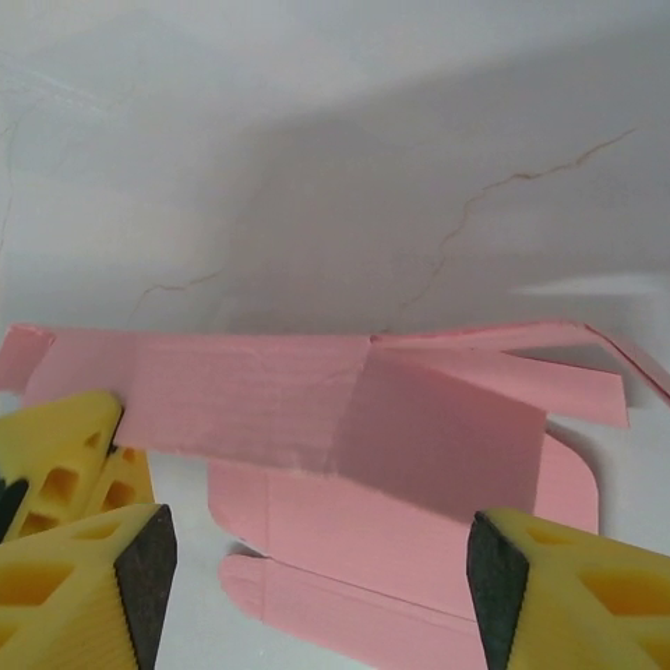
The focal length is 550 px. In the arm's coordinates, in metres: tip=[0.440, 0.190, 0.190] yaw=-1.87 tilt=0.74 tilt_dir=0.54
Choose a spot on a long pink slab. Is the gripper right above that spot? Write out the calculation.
Long pink slab: pixel (383, 631)
Where the gripper would land: (414, 482)
Gap right in the picture ≈ -0.077 m
Gap up in the picture ≈ -0.120 m
Picture right, in the arm's axes = (cos(yaw), sin(yaw)) = (cos(-1.87), sin(-1.87)) = (-0.295, -0.956)
Picture up, in the arm's axes = (-sin(yaw), cos(yaw)) = (0.956, -0.295)
Move = gap right × picture right + gap up × picture up = -0.077 × (-0.295, -0.956) + (-0.120) × (0.956, -0.295) = (-0.092, 0.109) m
New position = tip + move = (0.440, 0.190) + (-0.092, 0.109) = (0.348, 0.299) m
Distance to move = √((-0.092)² + 0.109²) = 0.143 m
Lined up (within 0.02 m)? 0.143 ≥ 0.02, so no
